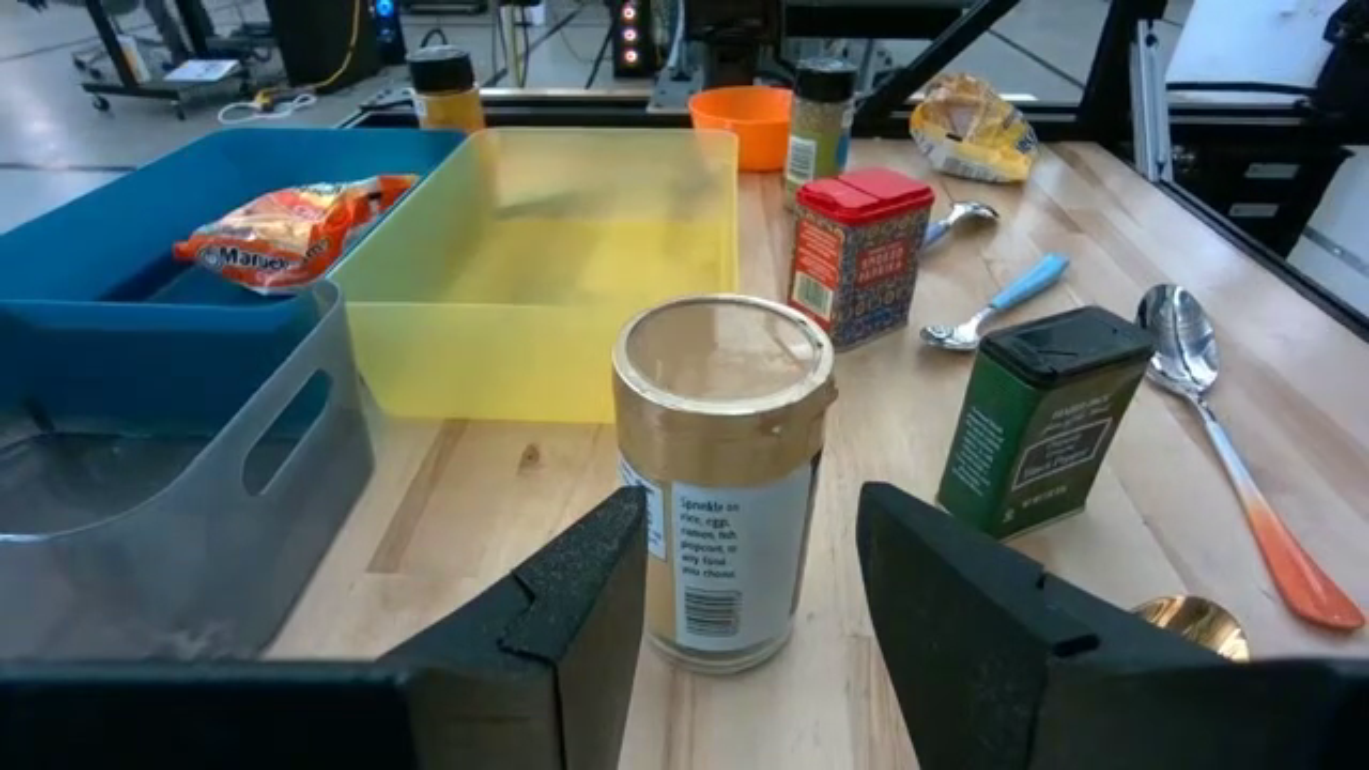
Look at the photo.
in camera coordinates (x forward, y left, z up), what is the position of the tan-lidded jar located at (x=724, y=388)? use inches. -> [6.8, -0.3, 0.0]
